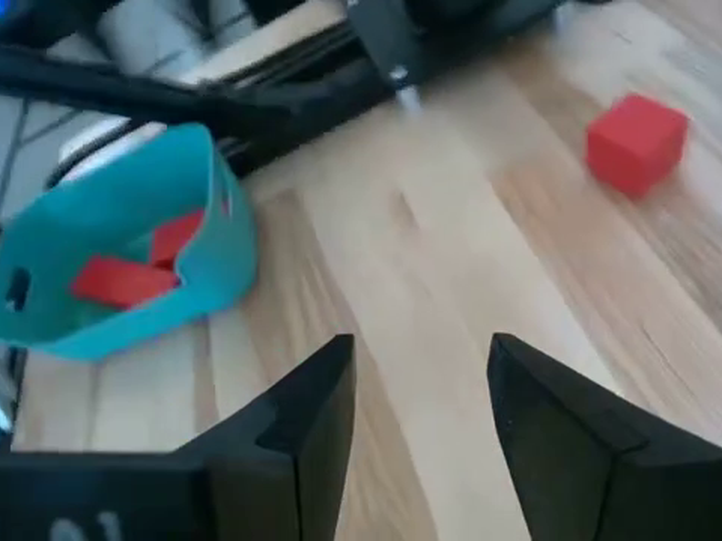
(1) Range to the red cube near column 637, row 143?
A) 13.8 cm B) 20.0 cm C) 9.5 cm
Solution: B
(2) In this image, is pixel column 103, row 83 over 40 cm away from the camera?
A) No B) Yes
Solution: A
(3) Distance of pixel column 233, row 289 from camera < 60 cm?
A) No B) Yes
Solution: B
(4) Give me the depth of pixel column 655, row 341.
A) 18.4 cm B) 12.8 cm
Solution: A
